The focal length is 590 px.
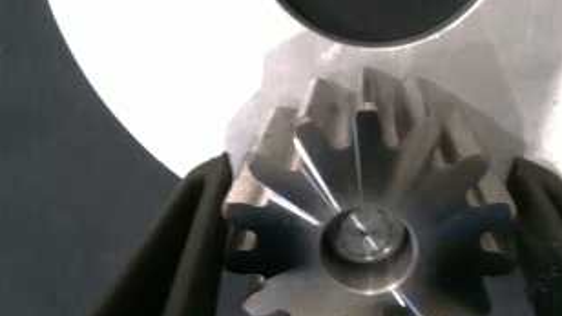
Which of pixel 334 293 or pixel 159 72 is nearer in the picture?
pixel 334 293

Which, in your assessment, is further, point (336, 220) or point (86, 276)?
point (86, 276)

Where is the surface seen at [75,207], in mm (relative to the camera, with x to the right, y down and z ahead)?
(-51, 13, 151)

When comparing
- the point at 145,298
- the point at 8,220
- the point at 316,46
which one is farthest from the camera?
the point at 8,220

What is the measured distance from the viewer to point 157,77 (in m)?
0.13

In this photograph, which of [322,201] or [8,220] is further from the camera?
[8,220]

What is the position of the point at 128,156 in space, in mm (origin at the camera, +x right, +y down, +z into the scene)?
(-36, 0, 144)

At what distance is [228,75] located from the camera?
130mm

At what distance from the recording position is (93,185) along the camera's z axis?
148mm

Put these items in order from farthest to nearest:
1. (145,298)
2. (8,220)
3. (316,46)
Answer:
1. (8,220)
2. (316,46)
3. (145,298)

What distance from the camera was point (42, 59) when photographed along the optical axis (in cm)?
14.0

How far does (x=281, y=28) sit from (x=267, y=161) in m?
0.04

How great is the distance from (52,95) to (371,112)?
0.268 feet

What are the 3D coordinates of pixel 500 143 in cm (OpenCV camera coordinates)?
(4.7, -0.3, 12.4)

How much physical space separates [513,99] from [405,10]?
2.9 centimetres

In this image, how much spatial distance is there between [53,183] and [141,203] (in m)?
0.02

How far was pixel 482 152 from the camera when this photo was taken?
9.9 cm

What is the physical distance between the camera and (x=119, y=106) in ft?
0.45

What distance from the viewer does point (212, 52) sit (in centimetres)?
12.9

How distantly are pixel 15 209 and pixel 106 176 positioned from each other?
0.090 ft

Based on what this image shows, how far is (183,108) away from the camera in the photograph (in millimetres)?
134

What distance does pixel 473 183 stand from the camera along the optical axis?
0.10m
